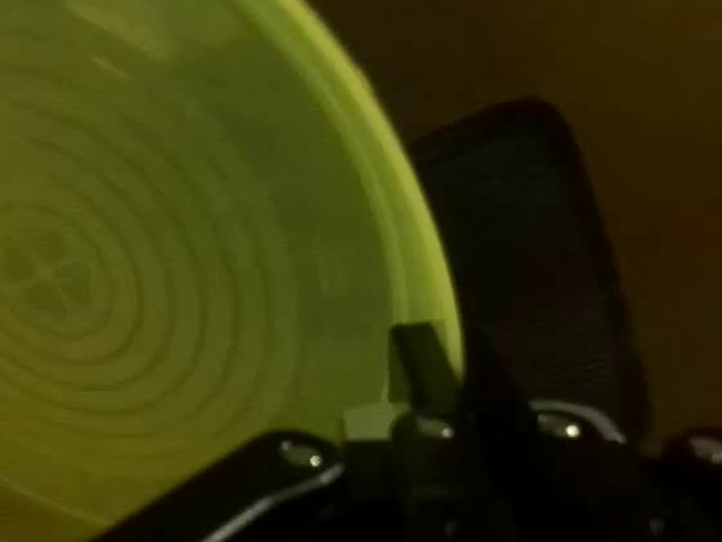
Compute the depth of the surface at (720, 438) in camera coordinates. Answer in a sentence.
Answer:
Seen from the camera, the surface at (720, 438) lies at a depth of 12.7 cm.
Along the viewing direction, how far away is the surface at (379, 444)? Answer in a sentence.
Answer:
From where the picture was taken, the surface at (379, 444) is about 13.4 cm away.
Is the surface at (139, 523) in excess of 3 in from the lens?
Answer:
yes
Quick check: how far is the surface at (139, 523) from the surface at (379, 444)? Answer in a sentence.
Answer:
As the crow flies, the surface at (139, 523) to the surface at (379, 444) is 4.0 cm.
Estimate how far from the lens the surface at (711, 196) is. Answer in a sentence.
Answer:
The depth of the surface at (711, 196) is 88.8 cm.
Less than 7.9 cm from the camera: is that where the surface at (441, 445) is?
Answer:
no
